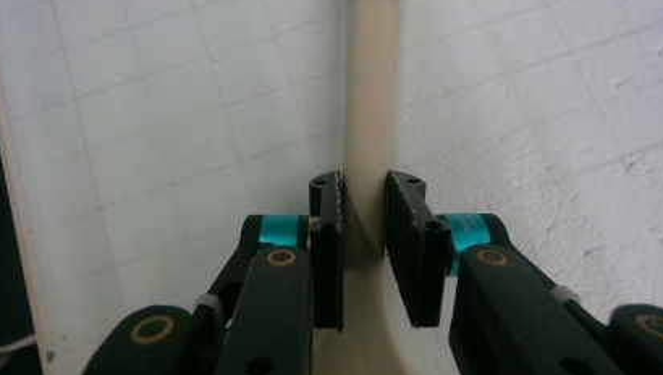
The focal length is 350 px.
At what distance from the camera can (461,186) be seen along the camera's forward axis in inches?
4.44

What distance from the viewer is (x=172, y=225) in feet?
0.368

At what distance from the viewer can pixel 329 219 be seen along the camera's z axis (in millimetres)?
75

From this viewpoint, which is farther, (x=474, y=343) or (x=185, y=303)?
(x=185, y=303)

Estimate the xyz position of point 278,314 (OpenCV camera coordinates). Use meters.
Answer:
(-0.008, 0.019, 0.052)

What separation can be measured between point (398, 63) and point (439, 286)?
0.076m

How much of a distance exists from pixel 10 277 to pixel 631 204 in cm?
19.9

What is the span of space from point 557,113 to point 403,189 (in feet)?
0.231

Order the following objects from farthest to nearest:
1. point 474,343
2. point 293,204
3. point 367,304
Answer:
point 293,204
point 367,304
point 474,343

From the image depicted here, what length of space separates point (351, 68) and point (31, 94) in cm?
11.0

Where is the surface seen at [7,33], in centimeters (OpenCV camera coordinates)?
(-11.5, -5.5, 12.3)

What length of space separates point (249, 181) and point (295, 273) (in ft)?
0.193

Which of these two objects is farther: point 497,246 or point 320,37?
point 320,37

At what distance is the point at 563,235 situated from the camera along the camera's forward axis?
0.110 m

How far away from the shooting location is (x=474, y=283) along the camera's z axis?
62 millimetres

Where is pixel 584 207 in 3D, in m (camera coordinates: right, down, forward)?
(0.080, 0.006, 0.112)

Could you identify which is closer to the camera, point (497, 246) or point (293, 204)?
point (497, 246)

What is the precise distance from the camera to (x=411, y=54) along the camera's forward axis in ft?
0.394

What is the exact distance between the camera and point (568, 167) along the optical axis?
114mm

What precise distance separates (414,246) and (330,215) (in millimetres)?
19

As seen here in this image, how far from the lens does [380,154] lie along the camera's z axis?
0.327 feet

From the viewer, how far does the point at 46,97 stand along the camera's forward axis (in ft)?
0.391

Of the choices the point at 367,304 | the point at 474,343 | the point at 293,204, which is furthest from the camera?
the point at 293,204
